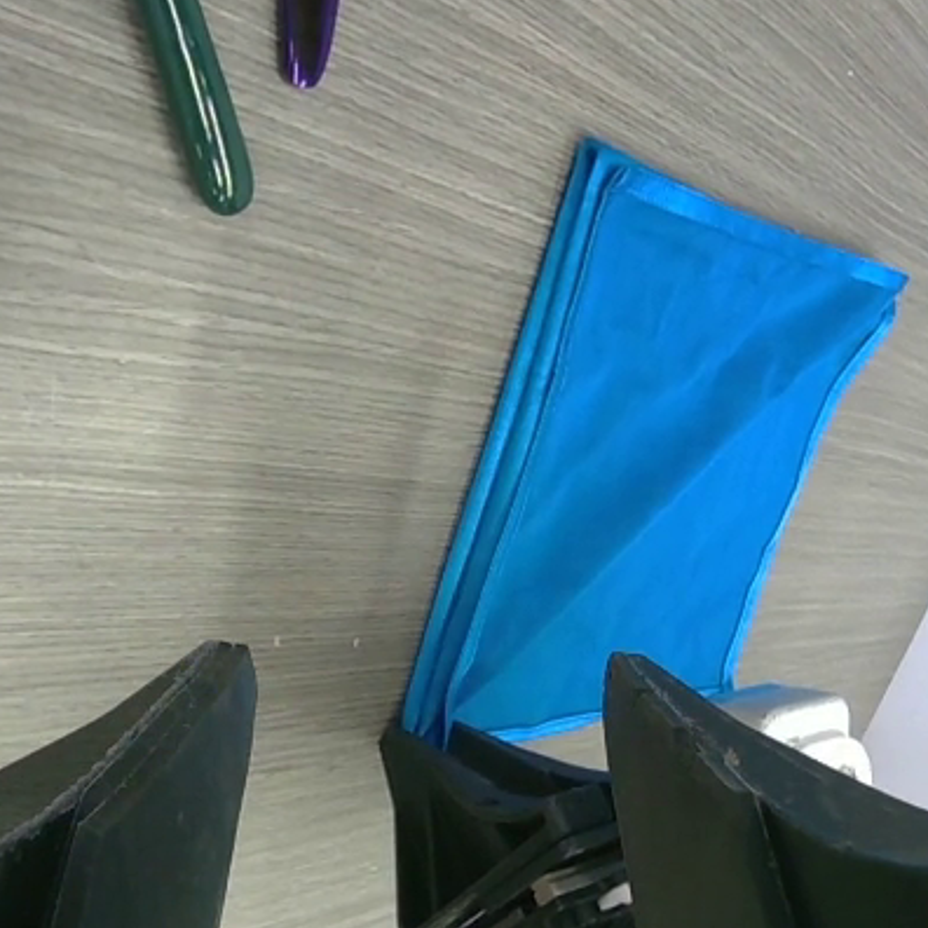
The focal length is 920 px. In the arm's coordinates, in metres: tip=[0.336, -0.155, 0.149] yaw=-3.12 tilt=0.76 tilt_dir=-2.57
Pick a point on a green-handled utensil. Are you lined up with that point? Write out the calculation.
Green-handled utensil: at (200, 104)
Going straight down, the gripper lands at: (100, 423)
Offset right in the picture ≈ 0.033 m
Offset up in the picture ≈ 0.075 m
Picture right, in the arm's axes = (cos(yaw), sin(yaw)) = (cos(-3.12), sin(-3.12)) = (-1.000, -0.022)
Picture up, in the arm's axes = (-sin(yaw), cos(yaw)) = (0.022, -1.000)
Move = offset right · picture right + offset up · picture up = 0.033 · (-1.000, -0.022) + 0.075 · (0.022, -1.000) = (-0.031, -0.076) m
Target = tip + move = (0.336, -0.155) + (-0.031, -0.076) = (0.305, -0.231) m
Length of the move = √((-0.031)² + (-0.076)²) = 0.082 m
Lined up (within 0.02 m)? 0.082 ≥ 0.02, so no
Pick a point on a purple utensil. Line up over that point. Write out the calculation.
Purple utensil: at (305, 69)
Going straight down, the gripper lands at: (100, 423)
Offset right in the picture ≈ 0.064 m
Offset up in the picture ≈ 0.082 m
Picture right, in the arm's axes = (cos(yaw), sin(yaw)) = (cos(-3.12), sin(-3.12)) = (-1.000, -0.022)
Picture up, in the arm's axes = (-sin(yaw), cos(yaw)) = (0.022, -1.000)
Move = offset right · picture right + offset up · picture up = 0.064 · (-1.000, -0.022) + 0.082 · (0.022, -1.000) = (-0.062, -0.083) m
Target = tip + move = (0.336, -0.155) + (-0.062, -0.083) = (0.274, -0.238) m
Length of the move = √((-0.062)² + (-0.083)²) = 0.104 m
Lined up already (within 0.02 m)? 0.104 ≥ 0.02, so no
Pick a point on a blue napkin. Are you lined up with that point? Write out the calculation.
Blue napkin: at (694, 338)
Going straight down, the gripper lands at: (100, 423)
Offset right in the picture ≈ 0.245 m
Offset up in the picture ≈ -0.019 m (as if seen from straight overhead; perspective puts the point's pixel above the landing spot)
Picture right, in the arm's axes = (cos(yaw), sin(yaw)) = (cos(-3.12), sin(-3.12)) = (-1.000, -0.022)
Picture up, in the arm's axes = (-sin(yaw), cos(yaw)) = (0.022, -1.000)
Move = offset right · picture right + offset up · picture up = 0.245 · (-1.000, -0.022) + (-0.019) · (0.022, -1.000) = (-0.245, 0.014) m
Target = tip + move = (0.336, -0.155) + (-0.245, 0.014) = (0.091, -0.141) m
Length of the move = √((-0.245)² + 0.014²) = 0.245 m
Lined up (within 0.02 m)? 0.245 ≥ 0.02, so no
